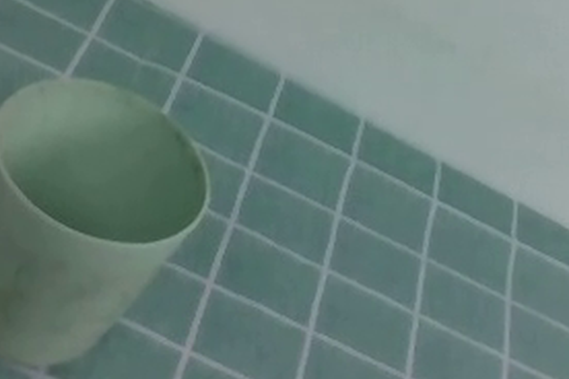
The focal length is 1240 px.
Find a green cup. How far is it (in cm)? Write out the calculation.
Position in the image: (93, 184)
Opposite edges: (45, 365), (120, 89)
Apparent size = √((120 - 45)² + (365 - 89)²) = 286 px
Physical size ≈ 10.6 cm
Distance = focal length × physical size / apparent size = 1240 × 10.6 / 286 = 46.0 cm
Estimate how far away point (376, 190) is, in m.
0.65
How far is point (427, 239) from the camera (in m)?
0.65
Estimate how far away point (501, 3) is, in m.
0.65
